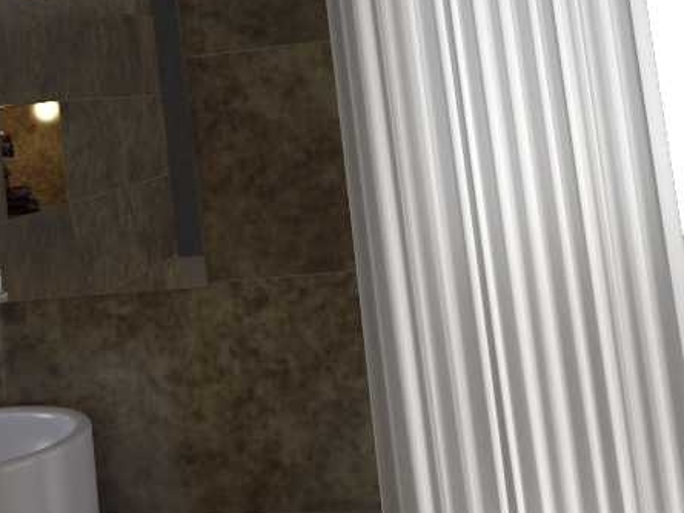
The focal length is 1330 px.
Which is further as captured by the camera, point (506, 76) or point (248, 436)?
point (248, 436)

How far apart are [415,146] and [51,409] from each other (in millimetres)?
703

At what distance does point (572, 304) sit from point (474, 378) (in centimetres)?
18

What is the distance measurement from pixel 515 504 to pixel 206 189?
0.64m

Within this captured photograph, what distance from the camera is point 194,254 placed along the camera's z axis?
2.13m

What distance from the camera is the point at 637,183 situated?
2.01m

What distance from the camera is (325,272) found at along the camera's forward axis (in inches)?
83.6

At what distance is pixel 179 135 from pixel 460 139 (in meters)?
0.44

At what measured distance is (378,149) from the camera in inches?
81.8

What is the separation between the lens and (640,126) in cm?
199

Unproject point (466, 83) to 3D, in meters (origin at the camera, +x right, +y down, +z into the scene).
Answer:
(0.19, -0.26, 2.05)

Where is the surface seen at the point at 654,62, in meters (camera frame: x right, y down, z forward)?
(0.46, -0.29, 2.01)

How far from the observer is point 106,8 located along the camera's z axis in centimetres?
210

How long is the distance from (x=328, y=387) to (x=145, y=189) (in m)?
0.41

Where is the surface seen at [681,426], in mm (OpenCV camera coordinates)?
(469, 225, 2039)

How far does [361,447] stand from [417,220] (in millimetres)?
364

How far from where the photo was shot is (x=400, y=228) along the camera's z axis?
207 centimetres

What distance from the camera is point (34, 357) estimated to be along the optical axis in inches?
86.5

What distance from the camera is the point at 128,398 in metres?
2.19

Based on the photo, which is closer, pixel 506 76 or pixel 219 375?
pixel 506 76
